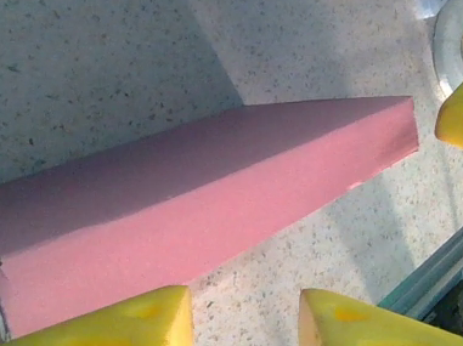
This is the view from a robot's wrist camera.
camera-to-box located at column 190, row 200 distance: 0.15 m.
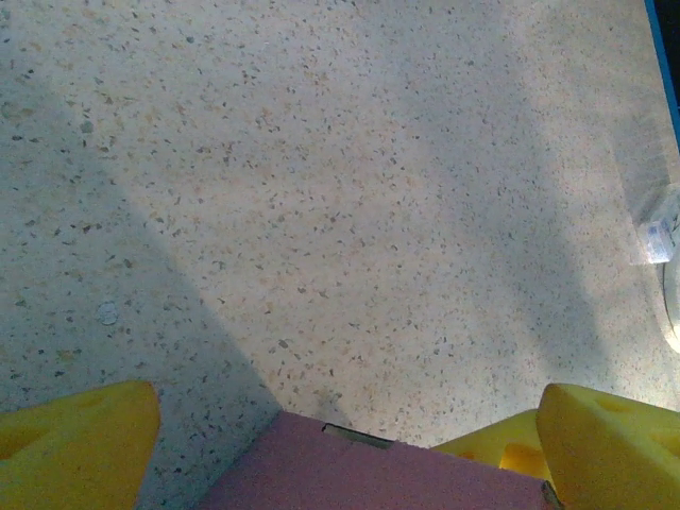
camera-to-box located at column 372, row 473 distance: 0.12 m.
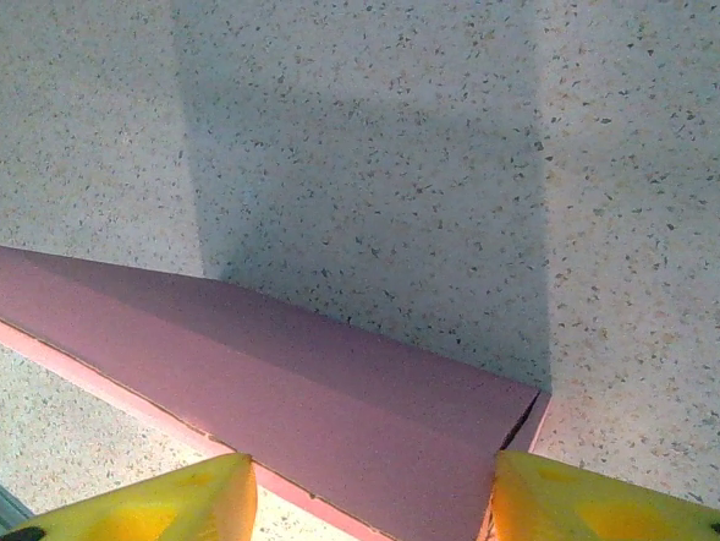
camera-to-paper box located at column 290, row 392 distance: 0.13 m.
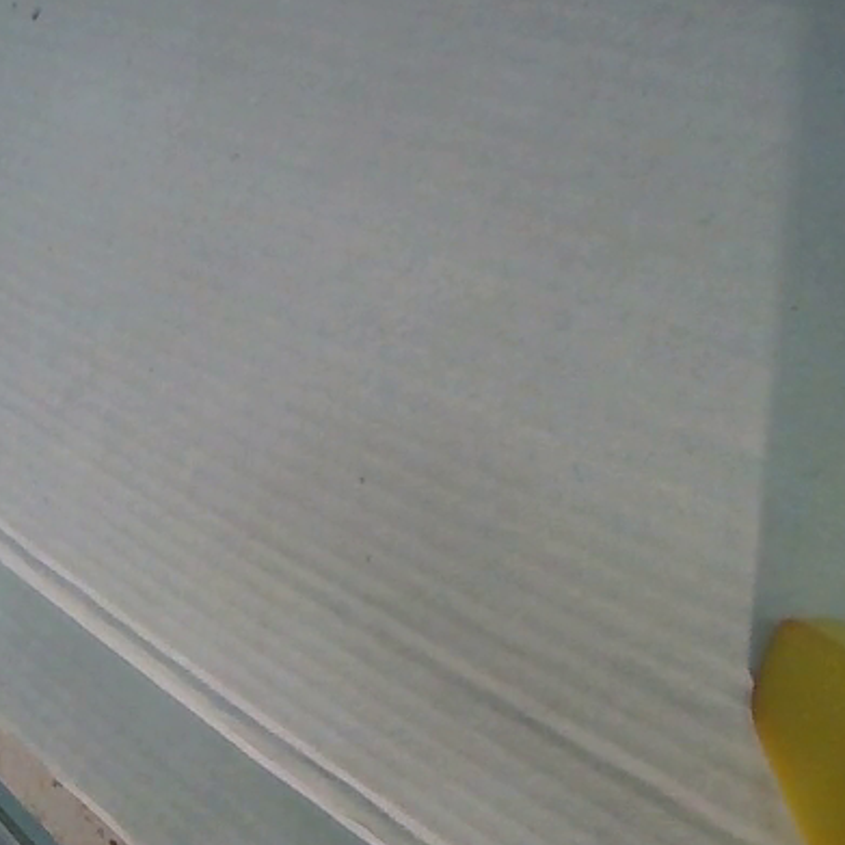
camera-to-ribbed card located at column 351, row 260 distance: 0.12 m.
